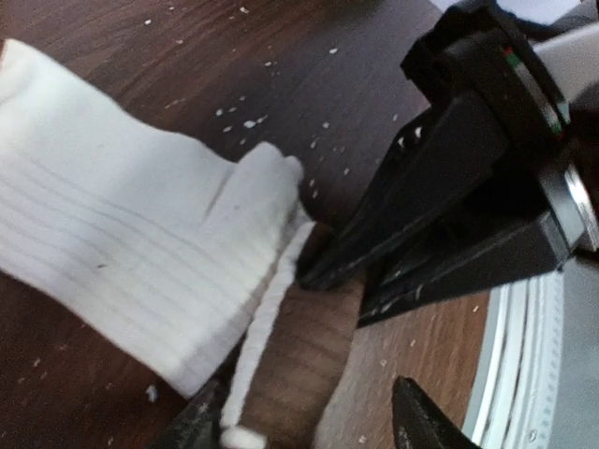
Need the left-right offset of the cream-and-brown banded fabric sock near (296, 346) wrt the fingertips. Left 0.4 cm
